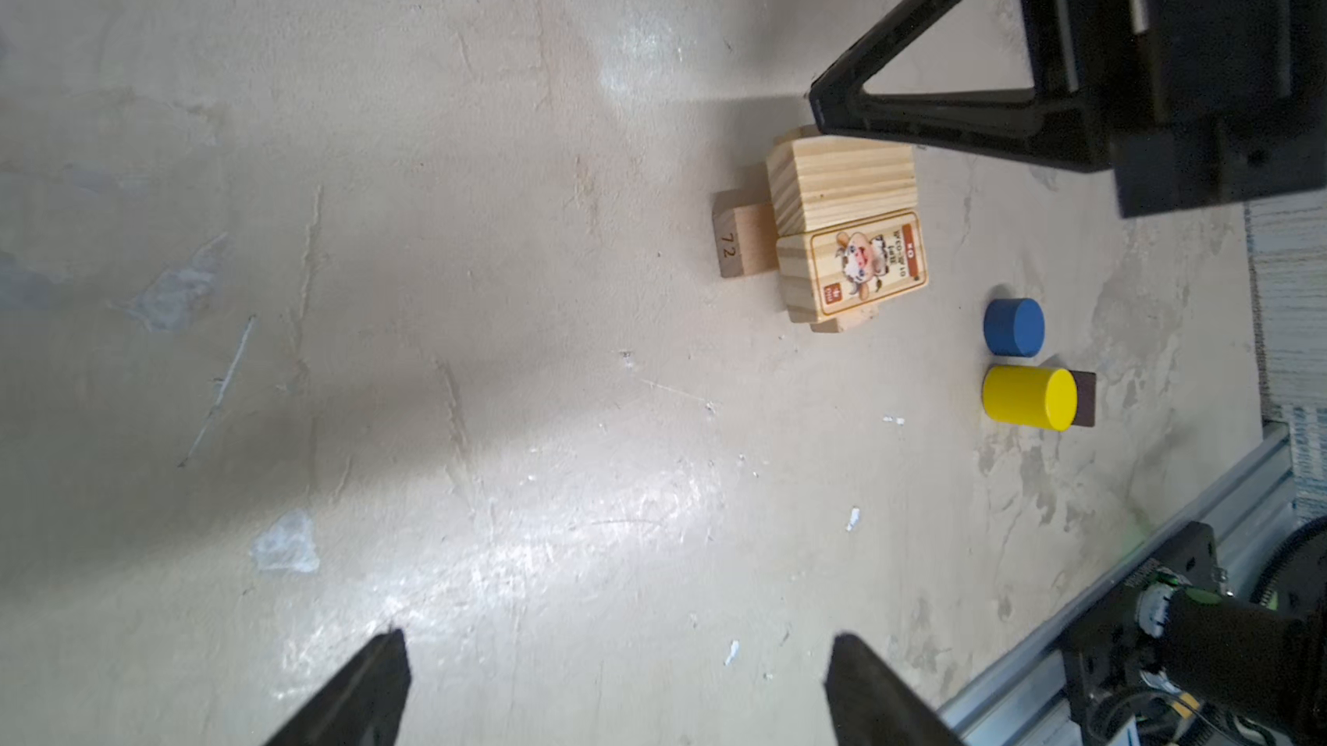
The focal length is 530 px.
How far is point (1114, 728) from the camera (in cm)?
32.2
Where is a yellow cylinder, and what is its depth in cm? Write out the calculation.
Pixel: (1025, 395)
Edge pixels: (1027, 425), (1033, 367)
Span in the image = √((1033 - 1027)² + (425 - 367)²) = 58 px
Physical span ≈ 2.8 cm
Depth = focal length · physical span / span in the image = 530 · 2.8 / 58 = 25.6 cm
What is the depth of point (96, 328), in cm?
13.2
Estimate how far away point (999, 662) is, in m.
0.293
